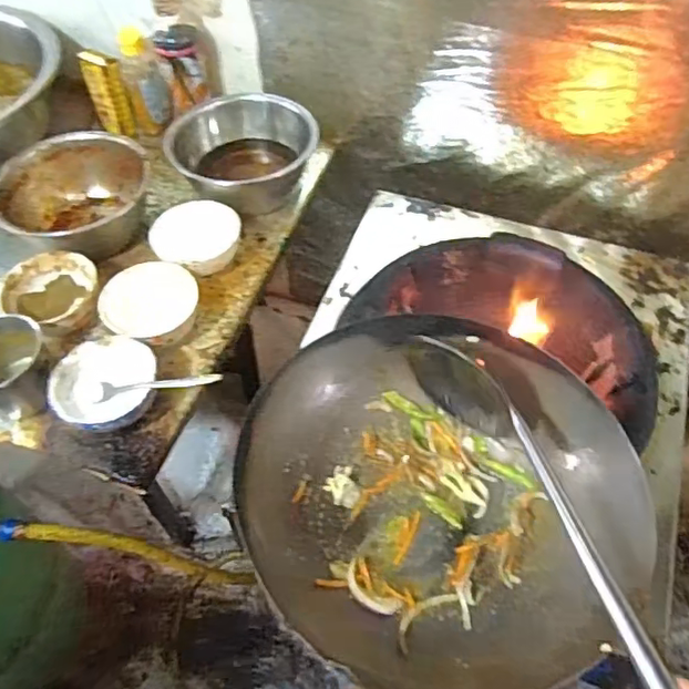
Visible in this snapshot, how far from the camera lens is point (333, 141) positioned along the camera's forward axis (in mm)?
1001

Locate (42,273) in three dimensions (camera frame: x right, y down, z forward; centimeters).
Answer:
(-37.0, -8.8, 79.1)

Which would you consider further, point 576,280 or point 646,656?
point 576,280

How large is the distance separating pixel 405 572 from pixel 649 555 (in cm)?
20.1

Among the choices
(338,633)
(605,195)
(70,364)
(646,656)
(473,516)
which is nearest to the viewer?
(646,656)

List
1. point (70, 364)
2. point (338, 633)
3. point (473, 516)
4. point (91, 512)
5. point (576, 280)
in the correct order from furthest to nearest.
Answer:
1. point (91, 512)
2. point (576, 280)
3. point (70, 364)
4. point (473, 516)
5. point (338, 633)

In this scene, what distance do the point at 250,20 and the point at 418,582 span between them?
2.449 ft

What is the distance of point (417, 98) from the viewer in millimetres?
902

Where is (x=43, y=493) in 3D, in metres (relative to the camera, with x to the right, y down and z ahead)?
(-0.657, 0.326, 1.409)

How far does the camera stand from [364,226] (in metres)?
0.936

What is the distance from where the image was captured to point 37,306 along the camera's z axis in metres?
0.791

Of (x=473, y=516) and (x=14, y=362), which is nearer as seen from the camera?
(x=473, y=516)

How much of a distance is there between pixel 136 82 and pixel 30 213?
25.0 centimetres

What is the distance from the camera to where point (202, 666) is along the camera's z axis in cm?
121.4

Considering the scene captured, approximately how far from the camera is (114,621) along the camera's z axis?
1208 mm

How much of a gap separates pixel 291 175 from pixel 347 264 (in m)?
0.142

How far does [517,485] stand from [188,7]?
758 mm

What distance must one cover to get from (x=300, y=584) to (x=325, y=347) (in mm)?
212

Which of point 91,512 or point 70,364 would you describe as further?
point 91,512

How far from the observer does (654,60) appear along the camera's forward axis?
2.407 ft

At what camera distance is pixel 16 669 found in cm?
101.4

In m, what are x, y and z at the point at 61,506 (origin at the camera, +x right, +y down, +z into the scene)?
(-0.593, 0.340, 1.351)

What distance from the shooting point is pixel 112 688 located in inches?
45.20
